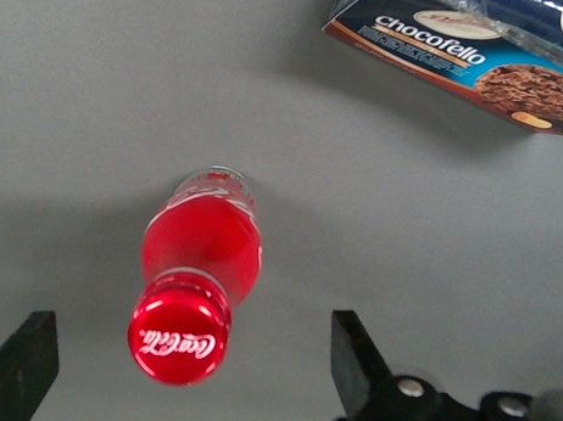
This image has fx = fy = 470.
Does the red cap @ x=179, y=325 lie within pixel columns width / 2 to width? no
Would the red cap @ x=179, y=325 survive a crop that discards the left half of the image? no
